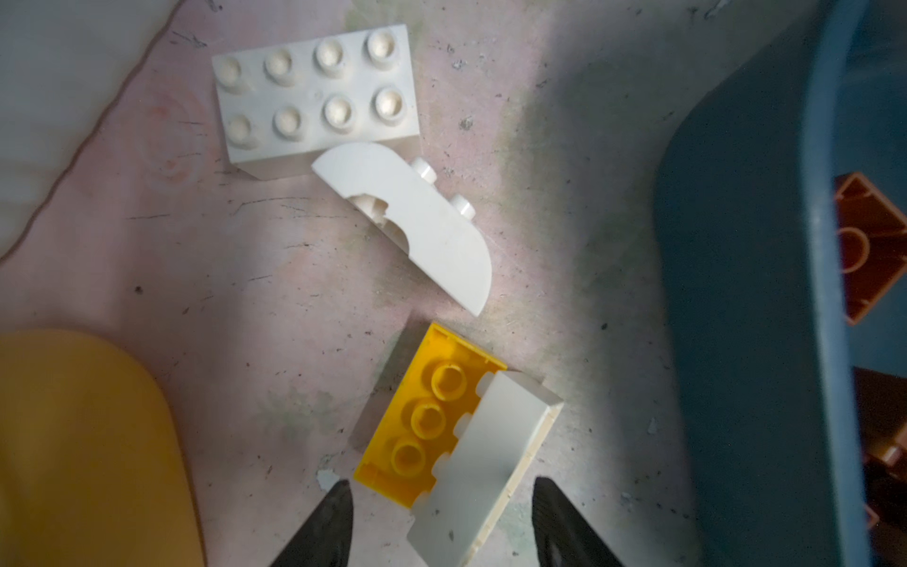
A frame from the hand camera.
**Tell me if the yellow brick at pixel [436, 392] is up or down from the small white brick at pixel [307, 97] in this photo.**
Down

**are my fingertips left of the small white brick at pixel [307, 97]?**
No

